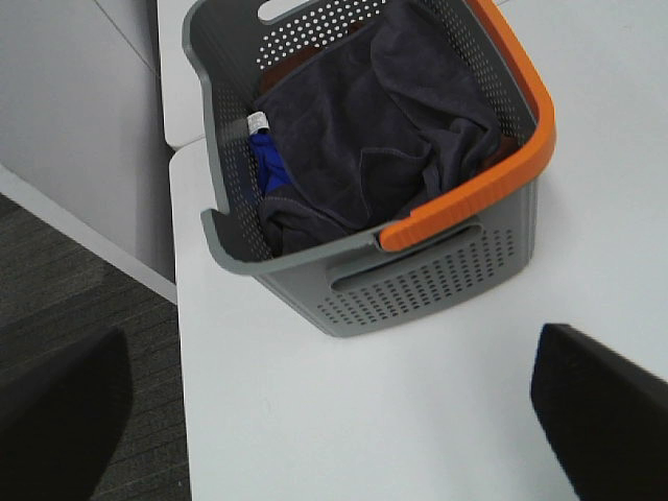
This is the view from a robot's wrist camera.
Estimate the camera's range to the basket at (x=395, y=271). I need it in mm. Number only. 390
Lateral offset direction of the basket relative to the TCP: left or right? right
